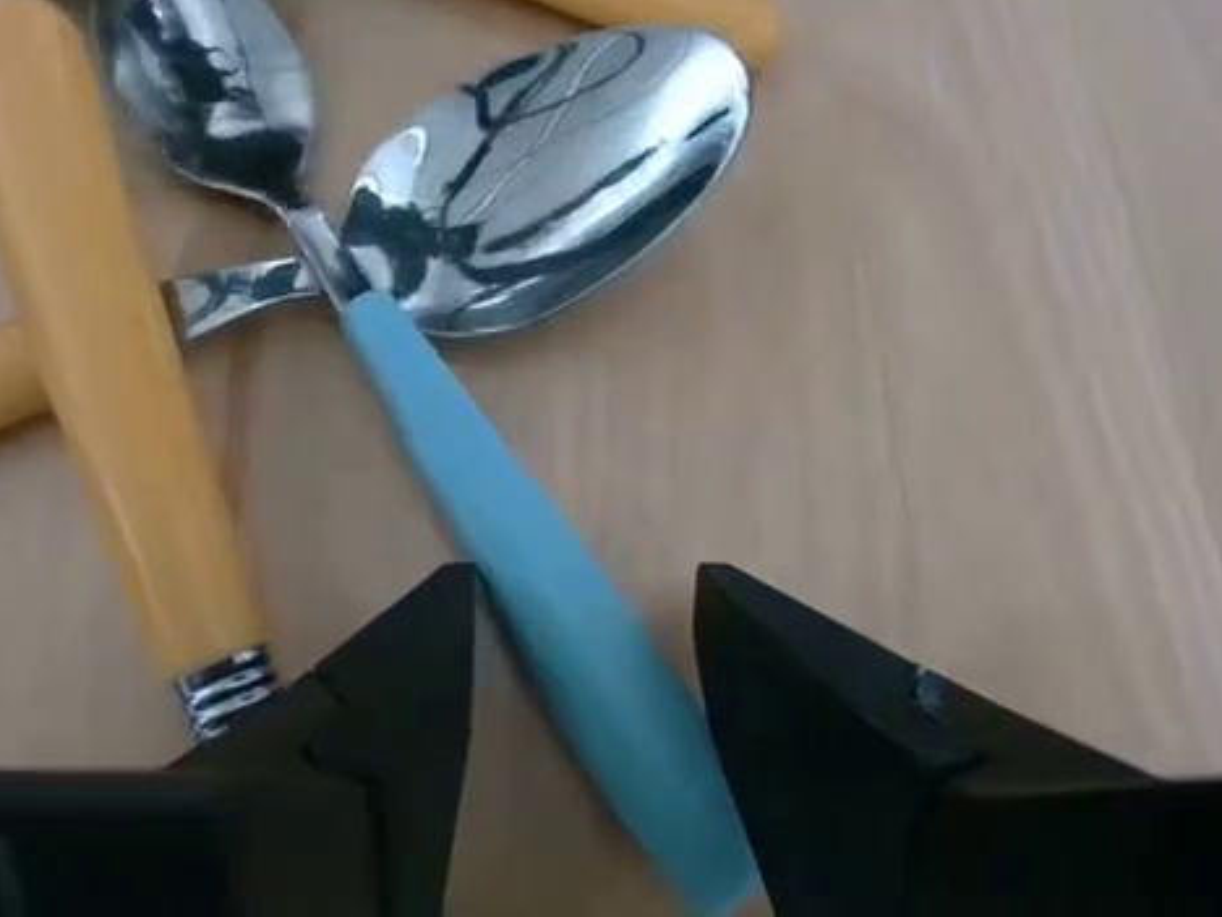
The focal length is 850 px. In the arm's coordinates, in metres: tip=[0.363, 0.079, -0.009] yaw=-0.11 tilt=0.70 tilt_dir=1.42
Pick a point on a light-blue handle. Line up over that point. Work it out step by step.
Light-blue handle: pixel (536, 565)
Going straight down, the gripper lands at: (580, 593)
Gap right in the image ≈ -0.006 m
Gap up in the image ≈ 0.002 m
Image right, in the arm's axes = (cos(yaw), sin(yaw)) = (cos(-0.11), sin(-0.11)) = (0.994, -0.110)
Image up, in the arm's axes = (-sin(yaw), cos(yaw)) = (0.110, 0.994)
Move = gap right × image right + gap up × image up = -0.006 × (0.994, -0.110) + 0.002 × (0.110, 0.994) = (-0.006, 0.003) m
Goal = tip + move = (0.363, 0.079) + (-0.006, 0.003) = (0.357, 0.082) m
Length of the move = √((-0.006)² + 0.003²) = 0.007 m
Lined up before the move (within 0.02 m)? 0.007 < 0.02, so yes
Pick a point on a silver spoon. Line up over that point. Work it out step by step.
Silver spoon: pixel (560, 158)
Going straight down, the gripper lands at: (580, 593)
Gap right in the image ≈ -0.003 m
Gap up in the image ≈ 0.056 m
Image right, in the arm's axes = (cos(yaw), sin(yaw)) = (cos(-0.11), sin(-0.11)) = (0.994, -0.110)
Image up, in the arm's axes = (-sin(yaw), cos(yaw)) = (0.110, 0.994)
Move = gap right × image right + gap up × image up = -0.003 × (0.994, -0.110) + 0.056 × (0.110, 0.994) = (0.003, 0.056) m
Goal = tip + move = (0.363, 0.079) + (0.003, 0.056) = (0.366, 0.135) m
Length of the move = √(0.003² + 0.056²) = 0.056 m
Lined up before the move (within 0.02 m)? 0.056 ≥ 0.02, so no
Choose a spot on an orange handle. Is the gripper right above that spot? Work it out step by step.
Orange handle: pixel (90, 317)
Going straight down, the gripper lands at: (580, 593)
Gap right in the image ≈ -0.062 m
Gap up in the image ≈ 0.030 m
Image right, in the arm's axes = (cos(yaw), sin(yaw)) = (cos(-0.11), sin(-0.11)) = (0.994, -0.110)
Image up, in the arm's axes = (-sin(yaw), cos(yaw)) = (0.110, 0.994)
Move = gap right × image right + gap up × image up = -0.062 × (0.994, -0.110) + 0.030 × (0.110, 0.994) = (-0.058, 0.037) m
Goal = tip + move = (0.363, 0.079) + (-0.058, 0.037) = (0.305, 0.116) m
Length of the move = √((-0.058)² + 0.037²) = 0.069 m
Lined up (within 0.02 m)? 0.069 ≥ 0.02, so no
